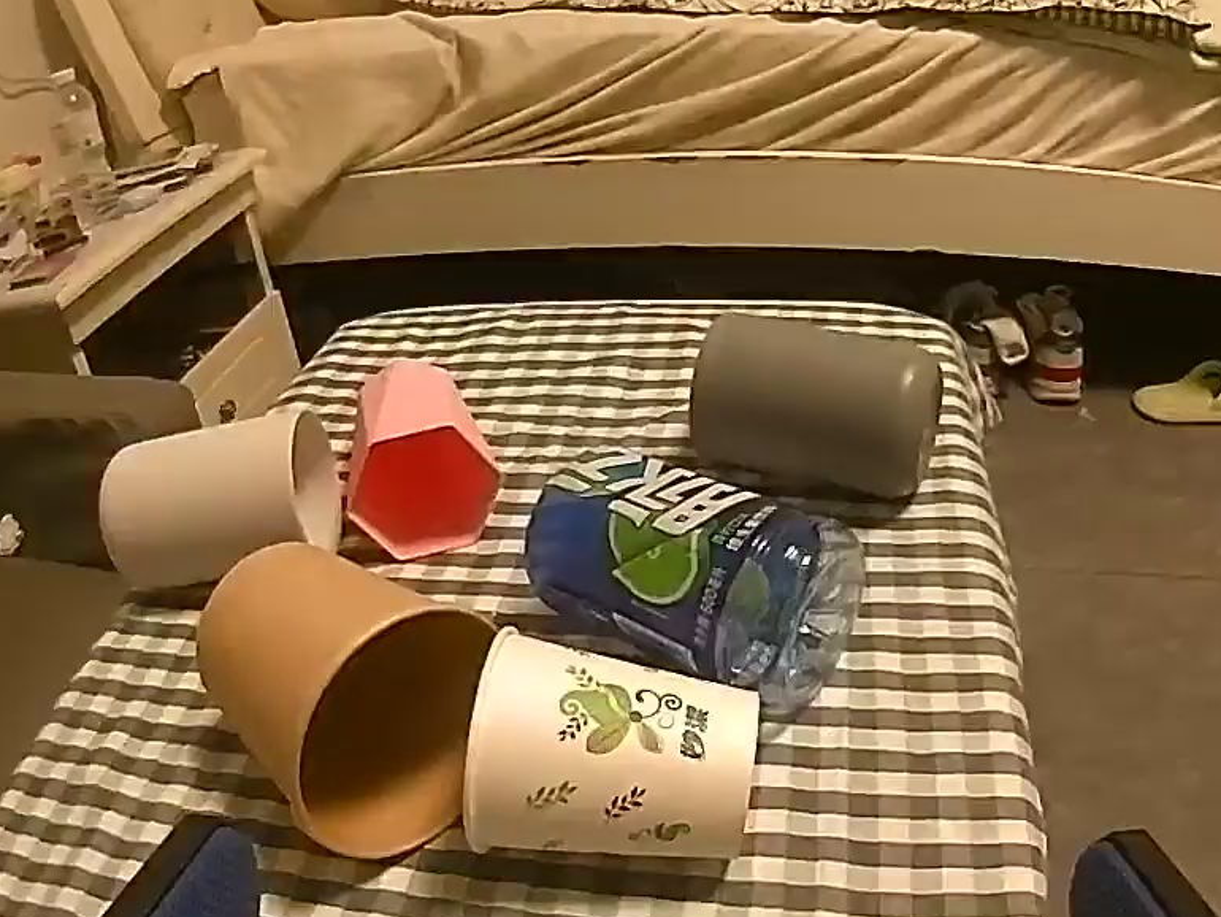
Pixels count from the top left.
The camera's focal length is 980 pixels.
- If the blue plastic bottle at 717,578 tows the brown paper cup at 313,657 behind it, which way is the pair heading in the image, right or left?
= right
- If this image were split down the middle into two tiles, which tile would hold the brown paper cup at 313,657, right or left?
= left
